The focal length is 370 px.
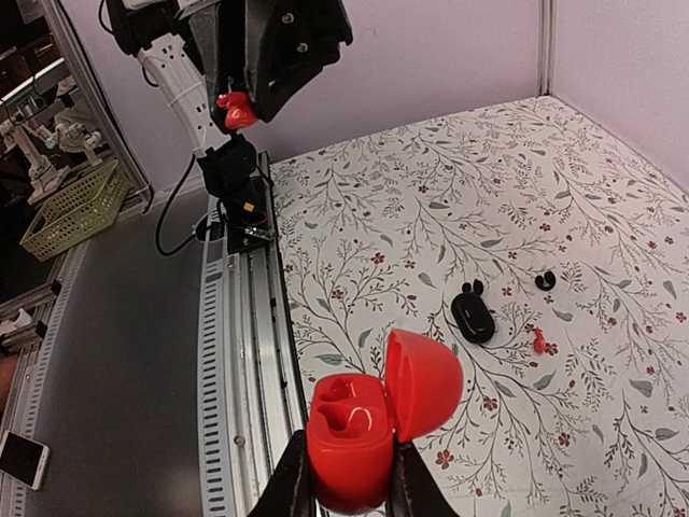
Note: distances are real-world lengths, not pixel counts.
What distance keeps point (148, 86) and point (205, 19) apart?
0.60 metres

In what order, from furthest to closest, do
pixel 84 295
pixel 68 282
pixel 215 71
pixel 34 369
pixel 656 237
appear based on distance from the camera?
1. pixel 68 282
2. pixel 84 295
3. pixel 34 369
4. pixel 656 237
5. pixel 215 71

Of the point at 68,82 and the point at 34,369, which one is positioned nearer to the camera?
the point at 34,369

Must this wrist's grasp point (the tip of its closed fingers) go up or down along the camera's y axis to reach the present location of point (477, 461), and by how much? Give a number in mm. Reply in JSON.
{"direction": "down", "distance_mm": 142}

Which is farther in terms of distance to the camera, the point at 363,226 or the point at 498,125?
the point at 498,125

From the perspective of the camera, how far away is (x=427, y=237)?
51.1 cm

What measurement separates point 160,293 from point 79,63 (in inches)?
19.26

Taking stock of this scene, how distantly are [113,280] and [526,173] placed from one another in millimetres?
772

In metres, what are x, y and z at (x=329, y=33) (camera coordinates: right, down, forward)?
(-0.009, -0.133, 0.192)

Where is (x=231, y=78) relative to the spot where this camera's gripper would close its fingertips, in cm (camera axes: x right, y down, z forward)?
(-5.5, -13.7, 6.2)

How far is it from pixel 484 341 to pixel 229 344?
0.31 metres

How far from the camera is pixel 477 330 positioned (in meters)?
0.37

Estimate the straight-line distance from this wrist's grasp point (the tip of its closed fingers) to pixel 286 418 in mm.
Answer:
308

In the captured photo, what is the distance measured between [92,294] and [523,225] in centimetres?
75.7

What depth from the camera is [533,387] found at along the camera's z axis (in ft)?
1.09

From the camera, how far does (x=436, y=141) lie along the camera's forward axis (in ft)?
2.24

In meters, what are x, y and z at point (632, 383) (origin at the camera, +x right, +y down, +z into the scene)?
(0.311, 0.138, 0.297)

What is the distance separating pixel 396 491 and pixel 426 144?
0.68 metres

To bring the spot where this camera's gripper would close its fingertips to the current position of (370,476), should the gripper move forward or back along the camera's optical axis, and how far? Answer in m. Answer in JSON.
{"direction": "back", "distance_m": 0.023}

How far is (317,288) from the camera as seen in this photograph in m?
0.49

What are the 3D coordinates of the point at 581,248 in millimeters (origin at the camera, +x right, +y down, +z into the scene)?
(327, -11, 437)

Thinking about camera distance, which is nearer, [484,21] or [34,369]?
[34,369]

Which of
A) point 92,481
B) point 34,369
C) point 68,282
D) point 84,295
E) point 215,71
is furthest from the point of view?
point 68,282

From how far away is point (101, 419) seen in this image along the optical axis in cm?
39.8

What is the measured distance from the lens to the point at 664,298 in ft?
1.14

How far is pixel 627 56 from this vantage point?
1.637 ft

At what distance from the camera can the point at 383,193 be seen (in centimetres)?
59.9
